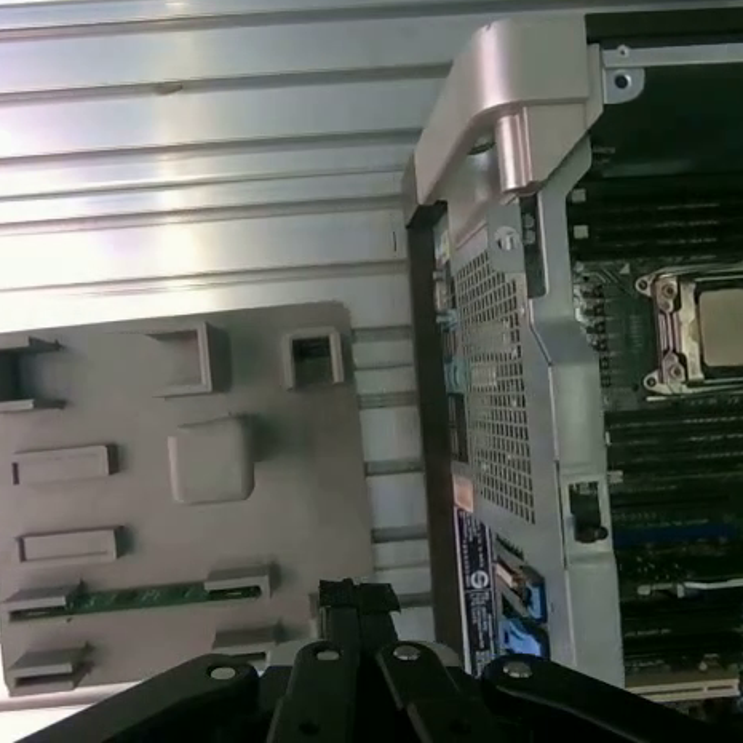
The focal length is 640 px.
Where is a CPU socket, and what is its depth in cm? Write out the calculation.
Position in the image: (727, 318)
Edge pixels: (722, 266), (731, 390)
Size in the image = √((731 − 722)² + (390 − 266)²) = 124 px
Real size ≈ 7.2 cm
Depth = focal length × real size ÷ size in the image = 640 × 7.2 ÷ 124 = 37.2 cm
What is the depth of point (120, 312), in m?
0.375
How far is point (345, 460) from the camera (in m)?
0.369
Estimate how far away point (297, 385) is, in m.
0.340
